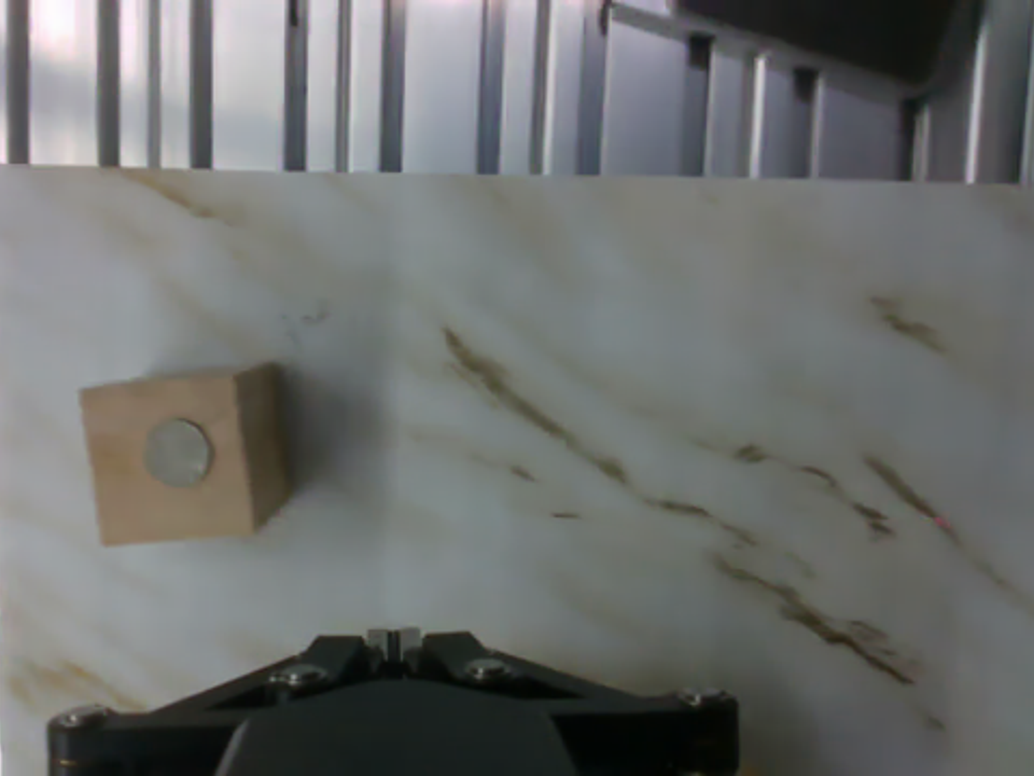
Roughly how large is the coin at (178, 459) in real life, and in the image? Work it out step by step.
True size: about 2.4 cm
Edge pixels: (178, 419), (178, 486)
Apparent size = 486 - 419 = 67 px
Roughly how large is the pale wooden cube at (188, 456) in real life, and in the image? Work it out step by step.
True size: about 7.7 cm
Edge pixels: (91, 467), (286, 445)
Apparent size = sqrt((286 - 91)^2 + (467 - 445)^2) = 196 px
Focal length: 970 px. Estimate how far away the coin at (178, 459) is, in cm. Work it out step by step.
Depth = focal length * true size / apparent size = 970 * 2.4 / 67 = 34.7 cm
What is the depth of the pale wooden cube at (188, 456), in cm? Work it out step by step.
Depth = focal length * true size / apparent size = 970 * 7.7 / 196 = 38.1 cm
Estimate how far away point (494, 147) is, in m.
0.394
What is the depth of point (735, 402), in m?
0.388
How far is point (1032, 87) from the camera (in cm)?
36.8
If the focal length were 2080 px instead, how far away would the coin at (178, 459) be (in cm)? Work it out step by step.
Depth = focal length * true size / apparent size = 2080 * 2.4 / 67 = 74.5 cm
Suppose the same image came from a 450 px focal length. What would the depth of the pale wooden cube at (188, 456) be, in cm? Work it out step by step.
Depth = focal length * true size / apparent size = 450 * 7.7 / 196 = 17.7 cm
